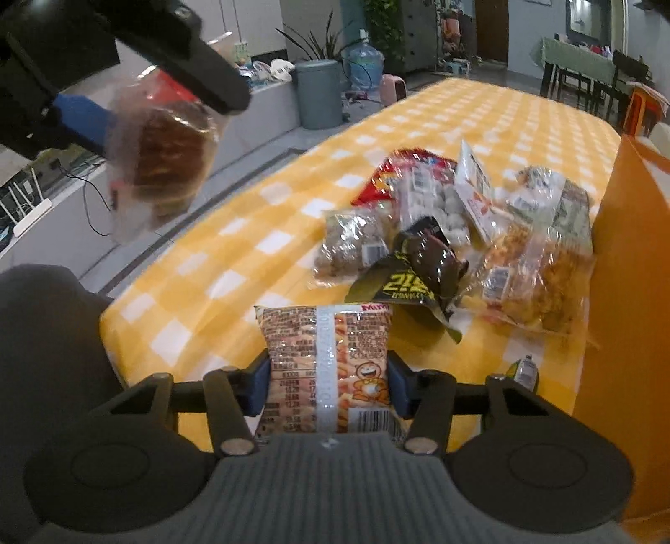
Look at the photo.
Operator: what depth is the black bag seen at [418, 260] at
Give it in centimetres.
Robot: about 18.9 centimeters
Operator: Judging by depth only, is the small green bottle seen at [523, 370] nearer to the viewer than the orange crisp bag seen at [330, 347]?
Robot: no
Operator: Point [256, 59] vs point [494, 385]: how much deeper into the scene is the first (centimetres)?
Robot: about 143.4 centimeters
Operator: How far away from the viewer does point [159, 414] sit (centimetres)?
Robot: about 6.4 centimeters
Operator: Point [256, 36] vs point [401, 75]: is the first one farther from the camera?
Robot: no
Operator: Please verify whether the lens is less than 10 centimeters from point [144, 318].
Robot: no
